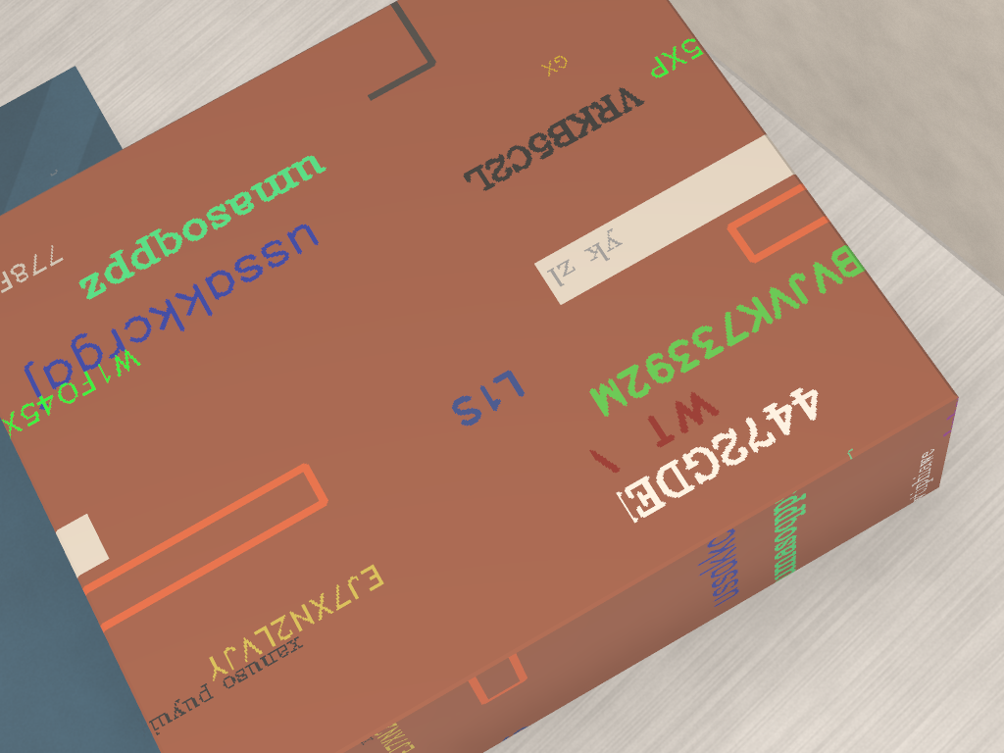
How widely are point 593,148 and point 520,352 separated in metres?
0.057

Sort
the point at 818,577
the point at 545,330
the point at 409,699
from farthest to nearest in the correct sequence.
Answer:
the point at 818,577, the point at 545,330, the point at 409,699

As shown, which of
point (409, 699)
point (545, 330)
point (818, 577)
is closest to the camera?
point (409, 699)

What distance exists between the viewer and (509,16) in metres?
0.508

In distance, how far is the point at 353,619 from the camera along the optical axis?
449 mm

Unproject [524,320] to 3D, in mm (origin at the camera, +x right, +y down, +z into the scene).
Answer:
(5, -14, 473)

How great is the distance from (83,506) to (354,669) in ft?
0.259

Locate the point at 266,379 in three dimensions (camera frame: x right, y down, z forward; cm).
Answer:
(-5.7, 0.1, 47.6)

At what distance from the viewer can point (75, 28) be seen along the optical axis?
601 millimetres

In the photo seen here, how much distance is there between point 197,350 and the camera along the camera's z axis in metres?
0.481

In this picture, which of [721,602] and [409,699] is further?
[721,602]

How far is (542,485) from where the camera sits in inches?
17.95

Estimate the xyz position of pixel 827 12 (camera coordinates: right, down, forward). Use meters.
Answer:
(0.128, -0.143, 0.773)

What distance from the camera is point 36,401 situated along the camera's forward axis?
48.2 centimetres

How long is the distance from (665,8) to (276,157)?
0.106 meters

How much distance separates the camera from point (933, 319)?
0.528 meters

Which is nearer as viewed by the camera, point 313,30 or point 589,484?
point 589,484

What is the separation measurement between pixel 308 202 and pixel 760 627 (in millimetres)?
157

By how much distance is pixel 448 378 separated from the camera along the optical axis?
1.541 ft

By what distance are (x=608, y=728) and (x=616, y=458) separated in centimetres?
8.0

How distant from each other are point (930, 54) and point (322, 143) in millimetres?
315

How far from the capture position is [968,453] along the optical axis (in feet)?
1.679
